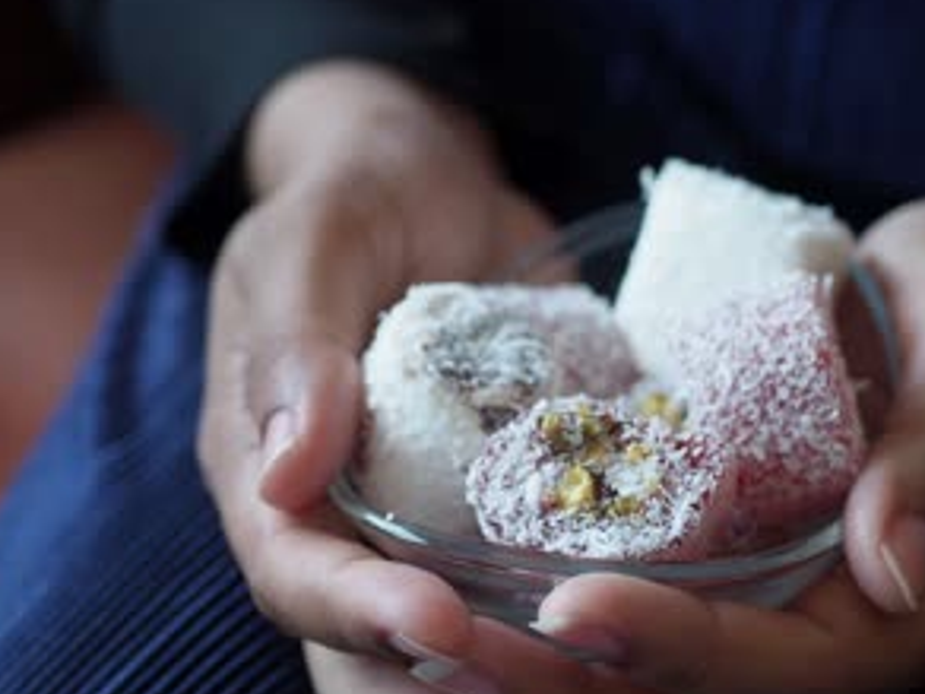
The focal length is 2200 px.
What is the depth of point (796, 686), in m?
0.425
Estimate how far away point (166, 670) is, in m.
0.463
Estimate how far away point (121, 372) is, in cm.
56.5
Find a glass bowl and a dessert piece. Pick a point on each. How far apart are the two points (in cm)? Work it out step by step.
Glass bowl: at (540, 571), depth ≈ 40.3 cm
Dessert piece: at (473, 385), depth ≈ 43.3 cm
Offset across the image ≈ 3.7 cm
Depth offset = 43.3 - 40.3 = 3.0 cm
Straight-line distance = √(offset across the image² + depth offset²) = √(3.7² + 3.0²) = 4.8 cm
